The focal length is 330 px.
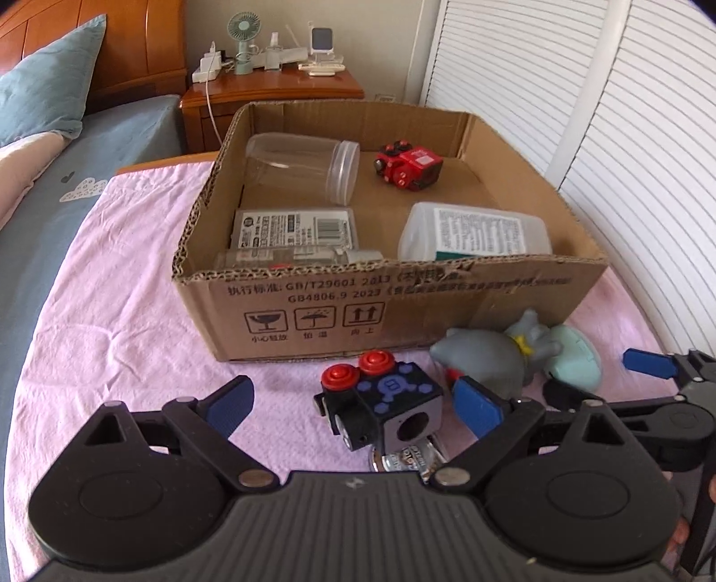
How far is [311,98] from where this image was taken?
29.13 inches

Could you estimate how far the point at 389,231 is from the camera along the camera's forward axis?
250 mm

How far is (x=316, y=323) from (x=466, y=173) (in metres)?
0.272

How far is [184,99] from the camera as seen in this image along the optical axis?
0.655 meters

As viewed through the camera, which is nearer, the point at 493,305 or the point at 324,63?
the point at 493,305

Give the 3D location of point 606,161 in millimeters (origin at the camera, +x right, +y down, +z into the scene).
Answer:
(440, -242, 418)

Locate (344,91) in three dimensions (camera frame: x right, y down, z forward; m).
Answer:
(-0.023, -0.539, 0.737)

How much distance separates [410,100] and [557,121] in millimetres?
758

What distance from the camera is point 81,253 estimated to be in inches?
9.05

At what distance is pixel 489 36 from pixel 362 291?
962mm

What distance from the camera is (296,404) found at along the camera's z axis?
180 mm

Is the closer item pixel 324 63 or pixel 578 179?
pixel 578 179

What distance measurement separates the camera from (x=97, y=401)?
0.159 meters

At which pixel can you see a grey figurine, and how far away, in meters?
[488, 358], 0.164 meters

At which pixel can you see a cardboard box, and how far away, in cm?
(403, 309), 17.0 cm

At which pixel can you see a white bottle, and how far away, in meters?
[475, 233], 0.171 meters

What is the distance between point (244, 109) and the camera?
26.8 centimetres

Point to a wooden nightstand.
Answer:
(273, 96)

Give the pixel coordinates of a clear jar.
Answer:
[304, 164]

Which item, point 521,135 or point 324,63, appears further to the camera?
point 324,63

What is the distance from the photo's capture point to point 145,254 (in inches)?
9.37

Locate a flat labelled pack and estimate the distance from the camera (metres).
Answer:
(293, 228), 0.227 metres

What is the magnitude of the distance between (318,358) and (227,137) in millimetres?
186
